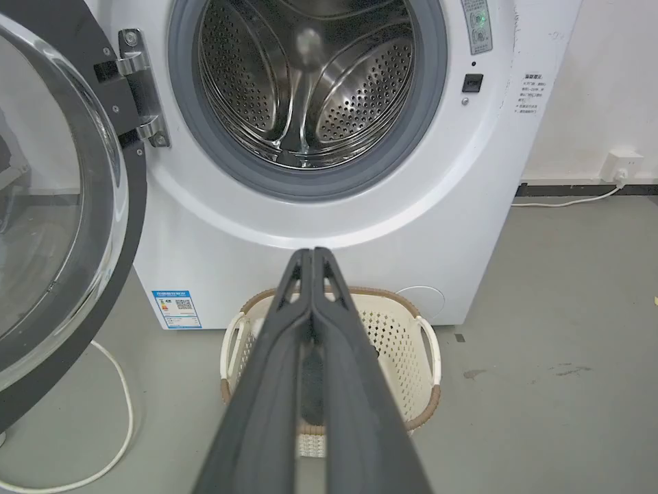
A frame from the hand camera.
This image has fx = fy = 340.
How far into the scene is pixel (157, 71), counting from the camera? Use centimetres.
Somewhere near 39.0cm.
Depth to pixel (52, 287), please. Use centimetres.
It's about 32.6cm away.
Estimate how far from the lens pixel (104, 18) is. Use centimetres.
Maybe 34.8cm.
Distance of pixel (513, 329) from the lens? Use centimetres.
About 70.8cm from the camera.
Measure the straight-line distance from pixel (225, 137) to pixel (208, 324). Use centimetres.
I'd say 37.1cm.
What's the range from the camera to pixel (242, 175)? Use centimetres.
It's 47.8cm away.
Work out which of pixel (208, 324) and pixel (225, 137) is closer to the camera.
Pixel (225, 137) is closest.
